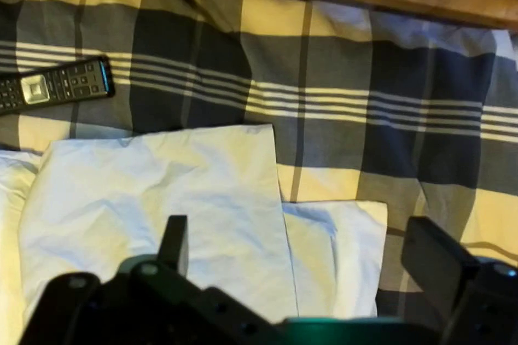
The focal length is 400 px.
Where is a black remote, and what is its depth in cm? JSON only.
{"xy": [75, 82], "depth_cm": 51.5}
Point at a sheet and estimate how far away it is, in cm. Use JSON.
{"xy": [410, 104], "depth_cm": 46.9}
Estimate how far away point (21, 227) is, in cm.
49.6
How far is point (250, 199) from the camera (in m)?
0.50
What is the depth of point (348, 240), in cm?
50.0
